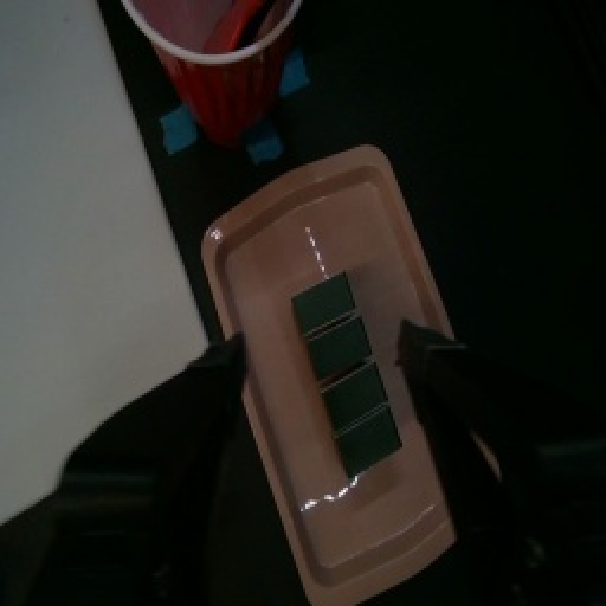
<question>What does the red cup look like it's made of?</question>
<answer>Probably plastic</answer>
<question>The pink tray at [256, 266] and pixel [140, 581]: which one is nearer to the camera?</question>
<answer>Pixel [140, 581].</answer>
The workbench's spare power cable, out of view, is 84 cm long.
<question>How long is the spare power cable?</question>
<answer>The spare power cable is 84 cm long.</answer>
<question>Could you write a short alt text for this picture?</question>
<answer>Four dark green blocks sit in a row on a pinkish tray, near a red cup on a dark surface.</answer>
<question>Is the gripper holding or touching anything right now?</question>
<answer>Nothing that can be seen</answer>
<question>what depth is pixel [105, 48] at
A rough figure will do.</question>
<answer>Around 29cm.</answer>
<question>Let me check the distance from the pink tray at [256, 266] to pixel [105, 48]. A rough figure will do.</question>
<answer>Around 18cm.</answer>
